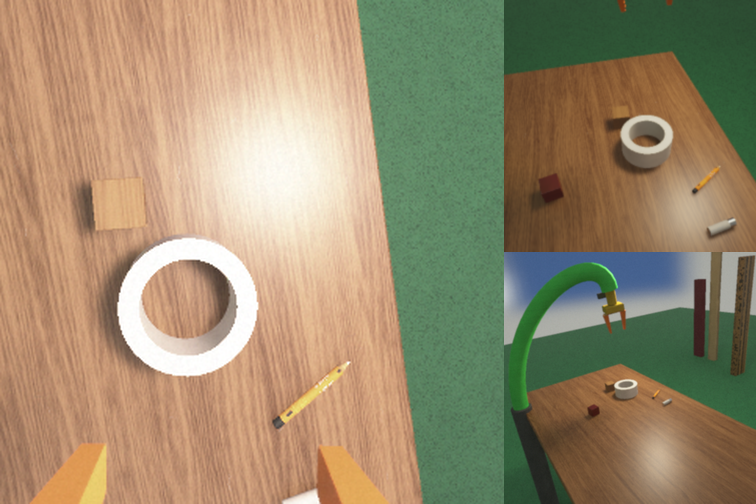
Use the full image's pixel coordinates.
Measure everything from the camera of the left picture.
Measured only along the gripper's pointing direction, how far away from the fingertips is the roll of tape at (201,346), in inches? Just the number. 10.5
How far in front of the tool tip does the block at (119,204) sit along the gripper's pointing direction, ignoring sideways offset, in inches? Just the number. 10.2
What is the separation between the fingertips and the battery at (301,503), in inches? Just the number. 14.3
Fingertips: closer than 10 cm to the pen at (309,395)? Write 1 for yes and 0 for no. 0
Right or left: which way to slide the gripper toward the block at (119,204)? left
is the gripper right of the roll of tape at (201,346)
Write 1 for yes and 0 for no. 1
